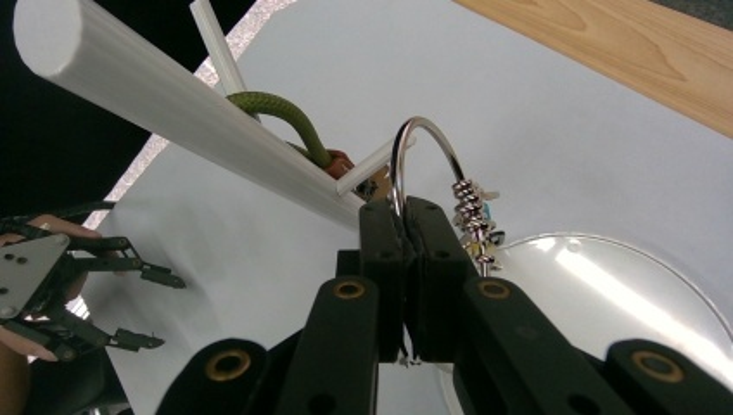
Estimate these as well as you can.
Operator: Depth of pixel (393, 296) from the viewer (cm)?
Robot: 7.9 cm.
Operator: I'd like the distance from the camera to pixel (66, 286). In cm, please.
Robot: 31.1 cm.
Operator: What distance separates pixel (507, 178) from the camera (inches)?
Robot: 11.4 in.
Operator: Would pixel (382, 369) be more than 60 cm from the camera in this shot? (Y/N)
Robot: N.
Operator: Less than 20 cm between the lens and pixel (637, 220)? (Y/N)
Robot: N.
